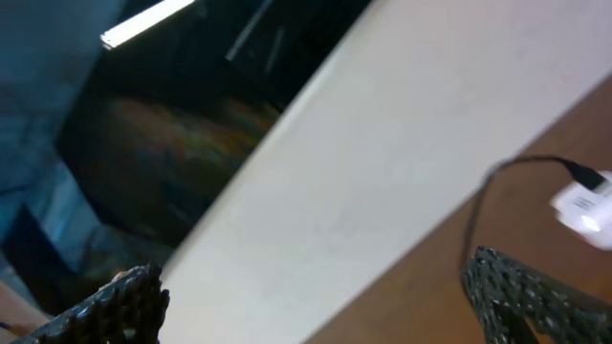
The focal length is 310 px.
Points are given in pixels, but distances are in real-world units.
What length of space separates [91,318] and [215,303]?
796mm

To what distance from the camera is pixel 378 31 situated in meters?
0.57

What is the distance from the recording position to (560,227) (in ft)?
1.21

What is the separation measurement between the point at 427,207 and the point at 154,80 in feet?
2.45

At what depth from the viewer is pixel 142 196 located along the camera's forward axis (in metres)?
0.89

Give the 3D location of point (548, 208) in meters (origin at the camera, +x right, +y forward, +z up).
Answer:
(0.324, 0.405, -0.051)

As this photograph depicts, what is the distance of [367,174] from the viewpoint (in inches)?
24.56

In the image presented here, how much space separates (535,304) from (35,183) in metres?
1.31

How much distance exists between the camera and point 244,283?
74.9 cm

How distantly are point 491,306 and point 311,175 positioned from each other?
57.7cm

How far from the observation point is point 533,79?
20.72 inches

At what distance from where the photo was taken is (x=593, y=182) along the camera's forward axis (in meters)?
0.29

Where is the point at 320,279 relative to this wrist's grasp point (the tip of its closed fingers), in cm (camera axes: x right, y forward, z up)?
(4.1, 60.4, -21.2)

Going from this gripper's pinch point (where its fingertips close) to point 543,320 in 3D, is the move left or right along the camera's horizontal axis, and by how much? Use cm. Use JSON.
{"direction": "right", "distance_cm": 4.9}

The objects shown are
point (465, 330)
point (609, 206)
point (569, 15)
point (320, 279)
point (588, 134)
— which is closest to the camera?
point (609, 206)

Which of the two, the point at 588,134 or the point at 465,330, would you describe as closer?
the point at 465,330

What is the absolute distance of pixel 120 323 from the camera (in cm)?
7.9

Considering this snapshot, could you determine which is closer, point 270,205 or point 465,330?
point 465,330

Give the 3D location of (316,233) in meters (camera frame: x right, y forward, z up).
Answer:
(0.029, 0.678, -0.138)

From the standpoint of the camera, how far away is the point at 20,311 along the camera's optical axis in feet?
3.33

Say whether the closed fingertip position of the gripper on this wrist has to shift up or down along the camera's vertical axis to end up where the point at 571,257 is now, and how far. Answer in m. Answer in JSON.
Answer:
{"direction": "down", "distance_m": 0.059}

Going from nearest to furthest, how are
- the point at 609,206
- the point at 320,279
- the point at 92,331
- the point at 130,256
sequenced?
1. the point at 92,331
2. the point at 609,206
3. the point at 320,279
4. the point at 130,256

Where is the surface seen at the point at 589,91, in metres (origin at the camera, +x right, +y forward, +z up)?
(0.479, 0.513, 0.132)

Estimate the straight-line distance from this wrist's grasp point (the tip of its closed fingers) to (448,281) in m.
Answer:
0.45

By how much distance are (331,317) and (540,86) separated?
0.61 meters

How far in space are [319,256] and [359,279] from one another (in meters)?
0.10

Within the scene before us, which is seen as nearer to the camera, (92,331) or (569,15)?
(92,331)
